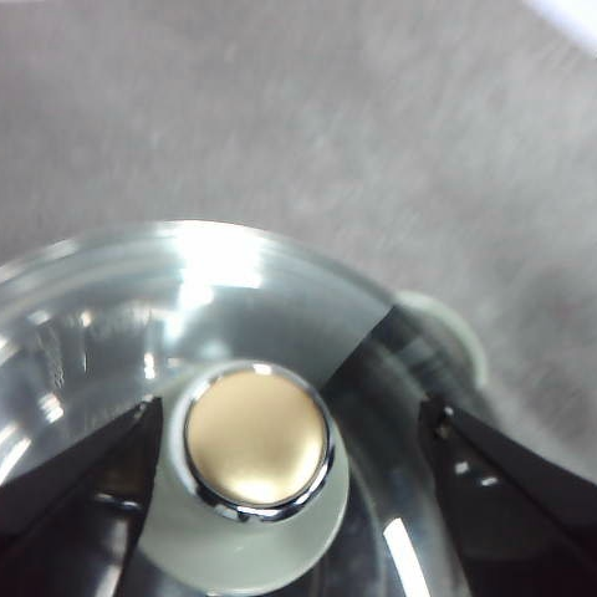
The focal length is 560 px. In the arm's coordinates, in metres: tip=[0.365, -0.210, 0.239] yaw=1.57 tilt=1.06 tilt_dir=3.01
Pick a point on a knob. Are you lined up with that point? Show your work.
Knob: at (256, 438)
Spot straight below the gripper: (268, 461)
Error right in the image ~ -0.003 m
Error up in the image ~ 0.006 m
Image right, in the arm's axes = (cos(yaw), sin(yaw)) = (cos(1.57), sin(1.57)) = (0.001, 1.000)
Image up, in the arm's axes = (-sin(yaw), cos(yaw)) = (-1.000, 0.001)
Move = error right * image right + error up * image up = -0.003 * (0.001, 1.000) + 0.006 * (-1.000, 0.001) = (-0.006, -0.003) m
New position = tip + move = (0.365, -0.210) + (-0.006, -0.003) = (0.359, -0.213) m
Distance to move = sqrt((-0.006)**2 + (-0.003)**2) = 0.007 m
Lined up (within 0.02 m)? 0.007 < 0.02, so yes
